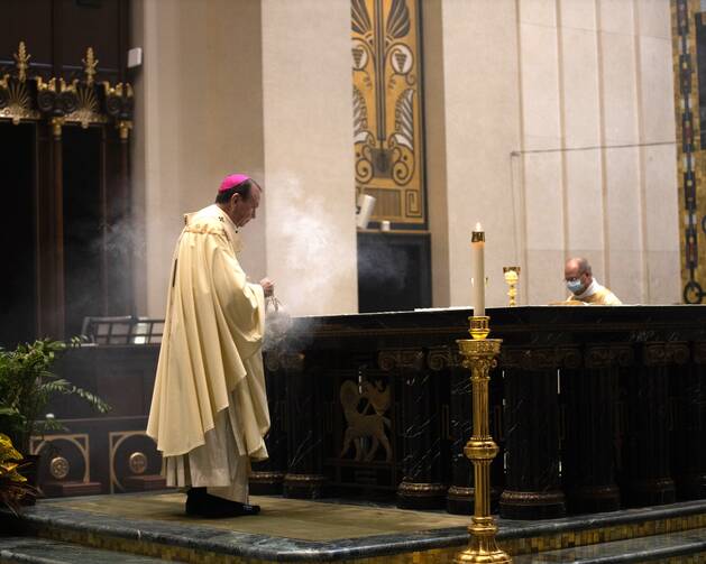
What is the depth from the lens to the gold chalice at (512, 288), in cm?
1329.8
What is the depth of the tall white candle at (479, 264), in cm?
881.6
